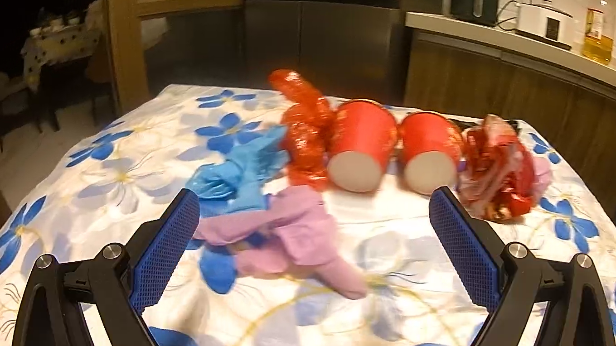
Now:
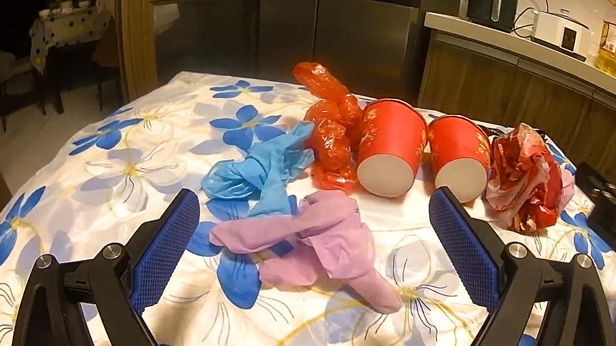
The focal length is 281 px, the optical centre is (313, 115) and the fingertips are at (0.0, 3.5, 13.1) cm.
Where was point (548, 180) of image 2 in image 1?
[522, 168]
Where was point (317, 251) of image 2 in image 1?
[284, 240]
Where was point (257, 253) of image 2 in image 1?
[234, 244]
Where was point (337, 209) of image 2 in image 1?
[303, 202]
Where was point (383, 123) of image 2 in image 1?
[352, 122]
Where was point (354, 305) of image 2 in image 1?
[322, 291]
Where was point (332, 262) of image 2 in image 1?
[298, 249]
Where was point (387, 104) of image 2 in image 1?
[356, 104]
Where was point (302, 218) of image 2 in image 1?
[272, 211]
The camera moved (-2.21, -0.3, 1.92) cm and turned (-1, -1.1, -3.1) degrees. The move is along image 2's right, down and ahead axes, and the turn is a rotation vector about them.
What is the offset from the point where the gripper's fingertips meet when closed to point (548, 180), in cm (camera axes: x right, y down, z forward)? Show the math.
Same point in image 1: (522, 168)
Lens distortion: too large to triangulate
Depth by eye ≈ 18.5 cm
Right of the camera ≈ 21.6 cm
Down from the camera ≈ 6.0 cm
From the fingertips = (right, down, depth) - fingertips = (21.6, 6.0, 18.5) - (0.0, 3.5, 13.1) = (21.6, 2.5, 5.4) cm
Between the fingers? no
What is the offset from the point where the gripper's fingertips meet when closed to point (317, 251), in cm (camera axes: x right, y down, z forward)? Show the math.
Same point in image 1: (284, 240)
Lens distortion: too large to triangulate
Depth by eye ≈ 14.9 cm
Right of the camera ≈ 0.2 cm
Down from the camera ≈ 7.8 cm
From the fingertips = (right, down, depth) - fingertips = (0.2, 7.8, 14.9) - (0.0, 3.5, 13.1) = (0.2, 4.3, 1.8) cm
Between the fingers? no
